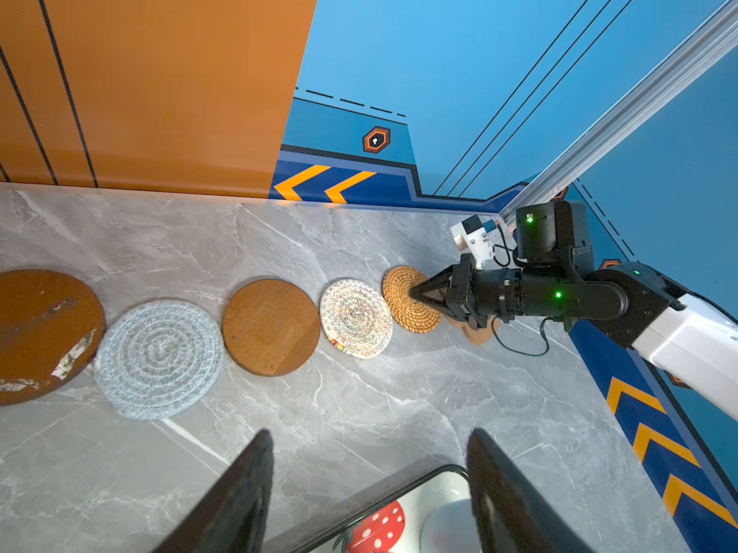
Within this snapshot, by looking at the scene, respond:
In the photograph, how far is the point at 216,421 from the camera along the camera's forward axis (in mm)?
302

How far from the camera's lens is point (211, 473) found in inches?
11.12

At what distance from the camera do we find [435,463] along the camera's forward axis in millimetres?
377

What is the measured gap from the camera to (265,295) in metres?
0.37

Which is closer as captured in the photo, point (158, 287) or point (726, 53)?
point (158, 287)

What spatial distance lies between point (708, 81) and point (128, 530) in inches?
36.01

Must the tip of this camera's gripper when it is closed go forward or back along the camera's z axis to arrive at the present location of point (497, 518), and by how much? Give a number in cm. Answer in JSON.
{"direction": "back", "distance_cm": 1.8}

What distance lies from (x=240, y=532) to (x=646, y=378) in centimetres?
75.9

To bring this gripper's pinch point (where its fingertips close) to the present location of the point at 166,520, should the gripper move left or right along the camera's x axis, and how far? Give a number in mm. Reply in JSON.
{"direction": "left", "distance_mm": 164}

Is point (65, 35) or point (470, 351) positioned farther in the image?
point (470, 351)

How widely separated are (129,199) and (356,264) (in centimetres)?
29.0

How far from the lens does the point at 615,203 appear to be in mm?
608

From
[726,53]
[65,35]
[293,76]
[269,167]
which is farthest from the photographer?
[726,53]

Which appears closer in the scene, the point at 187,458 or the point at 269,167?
the point at 187,458

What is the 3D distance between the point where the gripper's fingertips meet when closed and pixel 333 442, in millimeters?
273

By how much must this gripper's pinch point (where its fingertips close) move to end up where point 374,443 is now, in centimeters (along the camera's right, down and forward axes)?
(0.6, 12.8, 26.2)

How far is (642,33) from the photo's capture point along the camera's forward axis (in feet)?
1.47

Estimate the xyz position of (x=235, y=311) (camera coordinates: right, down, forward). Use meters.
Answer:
(-0.148, 0.036, 0.347)

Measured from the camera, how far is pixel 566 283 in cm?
33.2

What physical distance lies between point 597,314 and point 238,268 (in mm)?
395

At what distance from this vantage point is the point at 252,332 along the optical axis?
13.56 inches

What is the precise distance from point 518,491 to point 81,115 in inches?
17.50

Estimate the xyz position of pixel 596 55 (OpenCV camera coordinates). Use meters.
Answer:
(0.343, -0.311, 0.457)

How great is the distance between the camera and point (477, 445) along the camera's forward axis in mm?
87

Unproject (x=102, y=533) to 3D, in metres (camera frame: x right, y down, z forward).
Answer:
(-0.200, 0.181, 0.238)

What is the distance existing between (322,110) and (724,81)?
0.63 m

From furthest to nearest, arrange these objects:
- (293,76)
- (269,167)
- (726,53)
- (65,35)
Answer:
(726,53)
(269,167)
(293,76)
(65,35)
